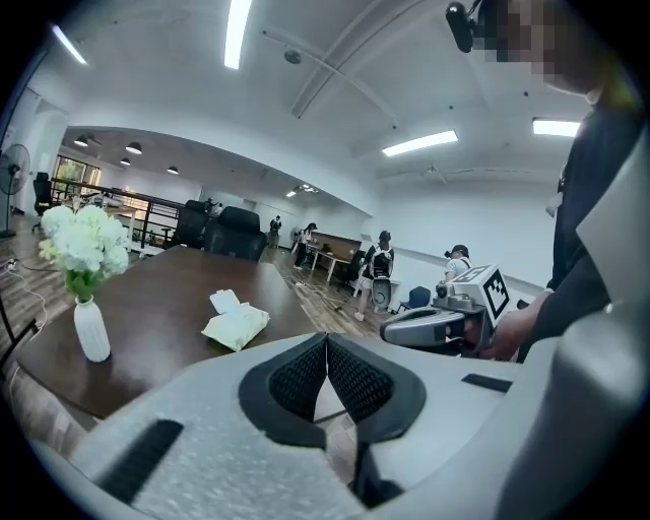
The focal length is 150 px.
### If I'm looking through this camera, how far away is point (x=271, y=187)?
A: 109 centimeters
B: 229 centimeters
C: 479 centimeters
C

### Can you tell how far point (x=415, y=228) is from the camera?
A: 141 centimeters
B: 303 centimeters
B

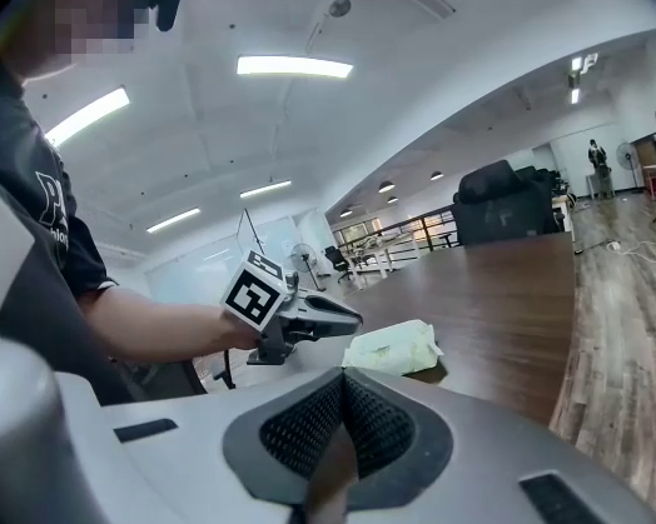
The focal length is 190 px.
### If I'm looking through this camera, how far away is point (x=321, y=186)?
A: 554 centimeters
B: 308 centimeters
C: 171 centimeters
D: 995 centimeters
A

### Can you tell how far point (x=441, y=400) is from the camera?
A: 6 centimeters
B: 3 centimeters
A

